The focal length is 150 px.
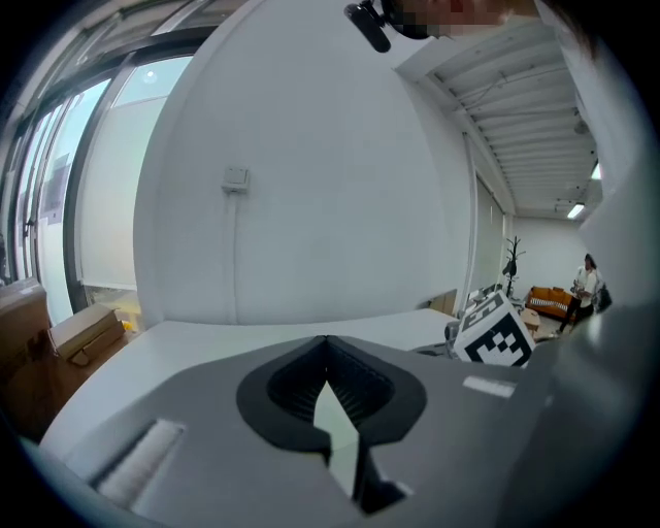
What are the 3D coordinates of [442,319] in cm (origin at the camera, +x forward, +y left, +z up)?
(54.7, -49.8, -25.5)

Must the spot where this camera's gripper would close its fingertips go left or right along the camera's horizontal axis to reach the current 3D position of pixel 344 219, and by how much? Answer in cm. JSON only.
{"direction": "right", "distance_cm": 6.9}

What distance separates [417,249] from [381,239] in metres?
0.303

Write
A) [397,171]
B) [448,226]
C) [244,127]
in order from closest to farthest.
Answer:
[244,127] → [397,171] → [448,226]

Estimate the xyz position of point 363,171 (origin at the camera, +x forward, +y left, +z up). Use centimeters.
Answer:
(63.7, -16.8, 40.0)

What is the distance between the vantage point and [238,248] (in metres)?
0.486

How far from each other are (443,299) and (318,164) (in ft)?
4.159

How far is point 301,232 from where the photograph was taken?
56.4cm

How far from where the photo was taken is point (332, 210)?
0.601 metres

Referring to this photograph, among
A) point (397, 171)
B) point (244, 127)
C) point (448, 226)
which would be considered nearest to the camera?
point (244, 127)

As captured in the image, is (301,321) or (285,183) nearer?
(285,183)

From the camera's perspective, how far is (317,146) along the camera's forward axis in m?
0.542

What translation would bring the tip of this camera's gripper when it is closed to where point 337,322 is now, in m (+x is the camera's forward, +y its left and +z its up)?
(0.438, -0.034, -0.178)

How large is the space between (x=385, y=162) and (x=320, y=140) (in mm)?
350

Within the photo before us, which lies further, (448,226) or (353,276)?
(448,226)

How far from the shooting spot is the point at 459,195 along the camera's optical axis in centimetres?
106.1

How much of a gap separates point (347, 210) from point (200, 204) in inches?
21.51

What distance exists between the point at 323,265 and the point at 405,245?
19.43 inches

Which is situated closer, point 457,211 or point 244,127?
point 244,127

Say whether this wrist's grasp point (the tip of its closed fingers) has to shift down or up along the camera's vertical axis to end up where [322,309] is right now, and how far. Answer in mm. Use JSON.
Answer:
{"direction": "down", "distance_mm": 157}

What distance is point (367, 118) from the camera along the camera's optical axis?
61.2 centimetres

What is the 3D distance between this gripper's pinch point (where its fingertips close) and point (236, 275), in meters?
0.498

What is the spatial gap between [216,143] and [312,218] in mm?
456

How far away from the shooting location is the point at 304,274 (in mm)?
586

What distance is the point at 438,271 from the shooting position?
3.200ft

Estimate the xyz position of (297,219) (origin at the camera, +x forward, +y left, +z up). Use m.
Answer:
(0.553, 0.106, 0.149)

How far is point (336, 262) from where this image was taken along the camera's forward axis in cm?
63.3
